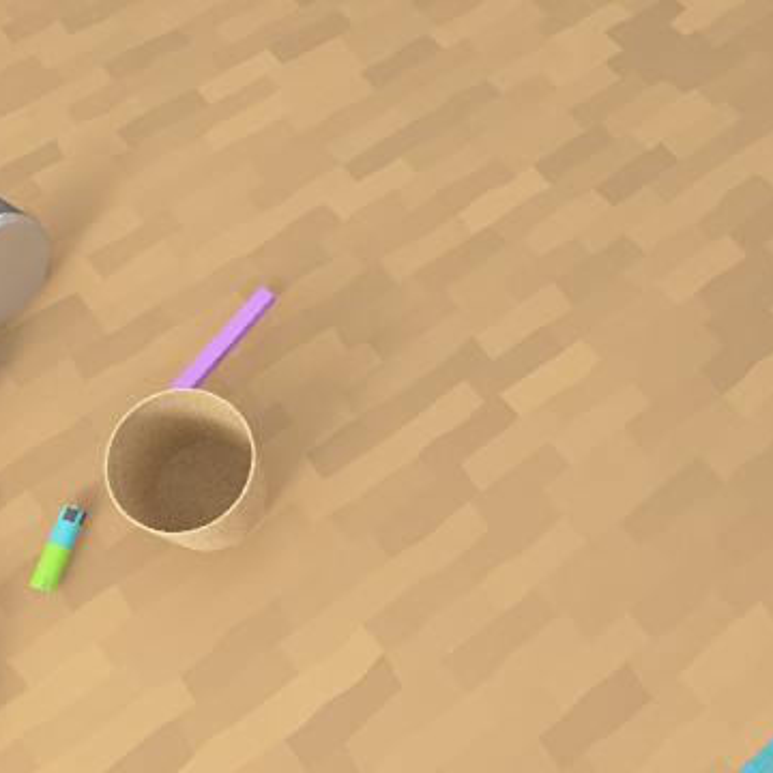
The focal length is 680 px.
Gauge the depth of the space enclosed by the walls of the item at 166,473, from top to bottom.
0.089 m
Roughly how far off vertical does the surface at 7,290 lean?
0°
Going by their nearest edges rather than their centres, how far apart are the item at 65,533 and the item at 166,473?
0.041 m
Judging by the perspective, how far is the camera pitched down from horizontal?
70°
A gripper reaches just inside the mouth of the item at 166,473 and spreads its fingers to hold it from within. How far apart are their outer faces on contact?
0.074 m
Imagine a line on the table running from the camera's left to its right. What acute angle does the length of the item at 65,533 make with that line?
74°
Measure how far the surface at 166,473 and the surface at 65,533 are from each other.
0.069 m
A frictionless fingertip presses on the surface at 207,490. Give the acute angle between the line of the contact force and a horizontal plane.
90°
